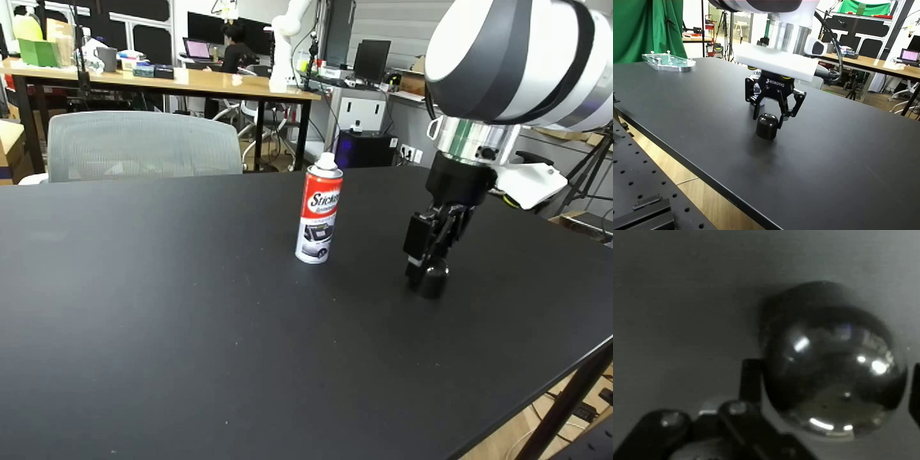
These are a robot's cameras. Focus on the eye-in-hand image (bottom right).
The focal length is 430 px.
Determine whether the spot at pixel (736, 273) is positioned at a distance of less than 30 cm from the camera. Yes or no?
yes

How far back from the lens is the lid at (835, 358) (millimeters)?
142 mm

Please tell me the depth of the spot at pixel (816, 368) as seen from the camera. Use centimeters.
14.3 cm

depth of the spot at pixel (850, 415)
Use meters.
0.145 m

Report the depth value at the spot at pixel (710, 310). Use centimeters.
18.1 cm

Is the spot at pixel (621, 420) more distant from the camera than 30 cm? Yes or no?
no

